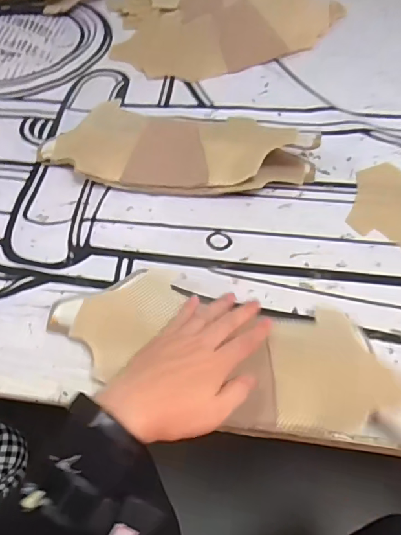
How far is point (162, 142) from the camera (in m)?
0.595
